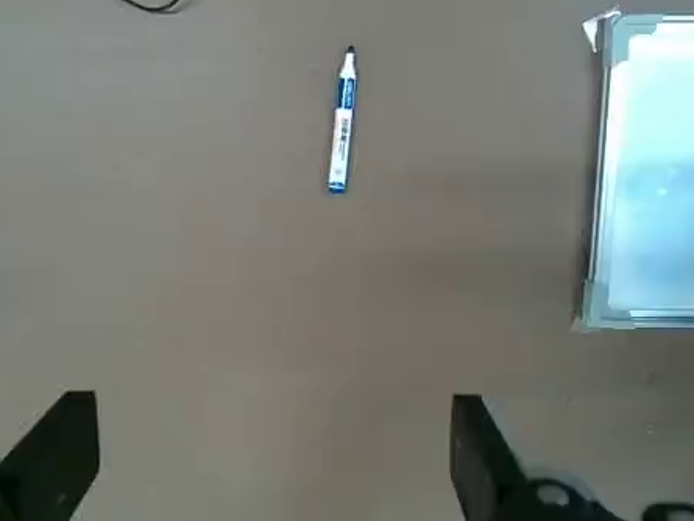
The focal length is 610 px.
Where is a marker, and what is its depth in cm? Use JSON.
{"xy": [347, 77], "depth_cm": 56.3}
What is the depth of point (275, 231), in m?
0.594
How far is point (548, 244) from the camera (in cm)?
58.8
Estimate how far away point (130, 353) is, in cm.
61.6
